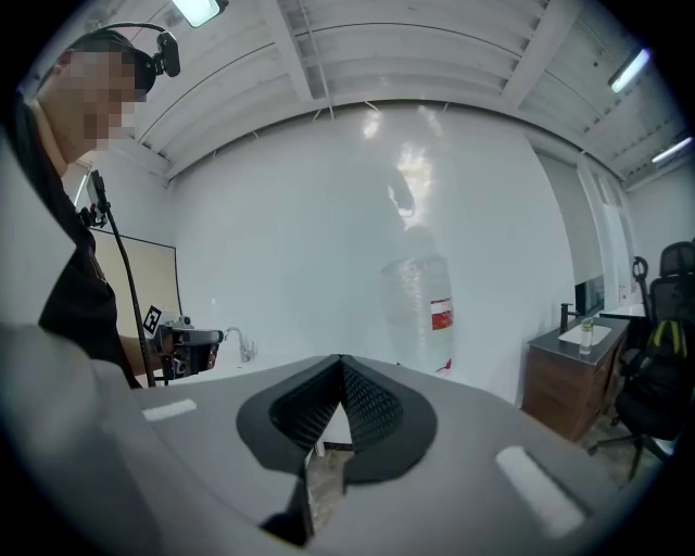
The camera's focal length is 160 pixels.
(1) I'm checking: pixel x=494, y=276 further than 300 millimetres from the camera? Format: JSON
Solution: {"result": true}
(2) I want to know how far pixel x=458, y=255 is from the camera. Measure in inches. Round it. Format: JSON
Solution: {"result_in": 36}
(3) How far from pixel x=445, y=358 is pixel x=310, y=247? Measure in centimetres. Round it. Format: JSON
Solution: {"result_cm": 94}
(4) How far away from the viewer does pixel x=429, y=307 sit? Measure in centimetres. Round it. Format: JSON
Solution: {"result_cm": 52}
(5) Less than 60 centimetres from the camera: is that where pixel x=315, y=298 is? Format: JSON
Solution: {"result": false}
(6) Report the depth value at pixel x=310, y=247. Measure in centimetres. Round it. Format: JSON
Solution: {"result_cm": 105}
